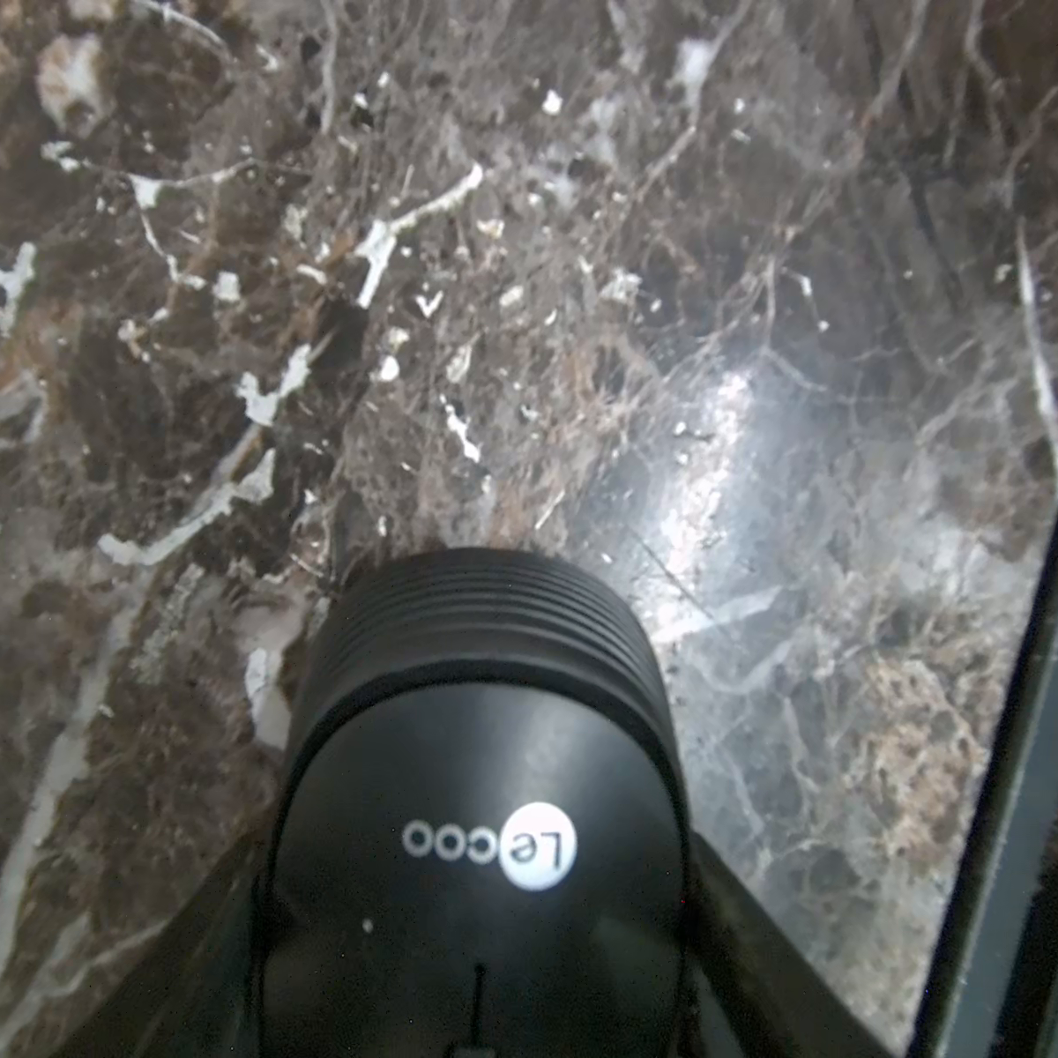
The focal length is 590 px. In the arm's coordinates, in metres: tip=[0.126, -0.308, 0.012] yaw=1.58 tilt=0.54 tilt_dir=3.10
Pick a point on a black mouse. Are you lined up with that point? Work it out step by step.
Black mouse: pixel (476, 714)
Spot straight below the gripper: (469, 863)
Error right in the picture ≈ 0.000 m
Error up in the picture ≈ 0.028 m
Picture right, in the arm's axes = (cos(yaw), sin(yaw)) = (cos(1.58), sin(1.58)) = (-0.009, 1.000)
Picture up, in the arm's axes = (-sin(yaw), cos(yaw)) = (-1.000, -0.009)
Move = error right * picture right + error up * picture up = 0.000 * (-0.009, 1.000) + 0.028 * (-1.000, -0.009) = (-0.028, 0.000) m
Target = tip + move = (0.126, -0.308) + (-0.028, 0.000) = (0.098, -0.308) m
Distance to move = sqrt((-0.028)^2 + 0.000^2) = 0.028 m
Lined up (within 0.02 m)? 0.028 >= 0.02, so no
